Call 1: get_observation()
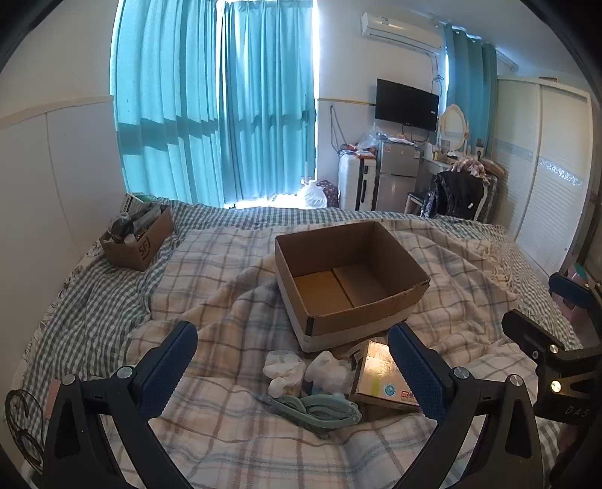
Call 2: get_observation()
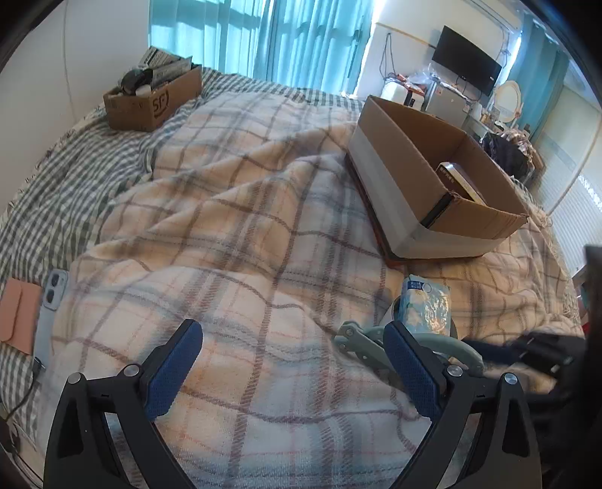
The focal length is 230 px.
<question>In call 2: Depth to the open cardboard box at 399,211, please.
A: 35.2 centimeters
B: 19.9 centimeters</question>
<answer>B</answer>
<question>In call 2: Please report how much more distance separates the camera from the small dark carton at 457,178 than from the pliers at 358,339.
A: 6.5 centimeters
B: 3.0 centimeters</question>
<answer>A</answer>
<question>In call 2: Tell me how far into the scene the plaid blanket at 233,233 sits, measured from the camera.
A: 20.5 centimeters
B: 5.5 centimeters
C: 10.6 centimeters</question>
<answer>A</answer>
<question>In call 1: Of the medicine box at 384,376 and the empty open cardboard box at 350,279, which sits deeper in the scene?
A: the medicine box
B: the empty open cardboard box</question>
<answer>B</answer>
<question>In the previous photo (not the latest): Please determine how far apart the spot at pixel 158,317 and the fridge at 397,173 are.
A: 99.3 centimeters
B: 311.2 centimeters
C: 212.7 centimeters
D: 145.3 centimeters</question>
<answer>C</answer>
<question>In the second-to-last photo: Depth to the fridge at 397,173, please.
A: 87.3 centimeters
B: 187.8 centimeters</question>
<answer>B</answer>
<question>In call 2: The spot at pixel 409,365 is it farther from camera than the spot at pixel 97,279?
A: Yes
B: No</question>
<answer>B</answer>
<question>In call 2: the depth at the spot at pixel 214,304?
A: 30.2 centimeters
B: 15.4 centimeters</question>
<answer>B</answer>
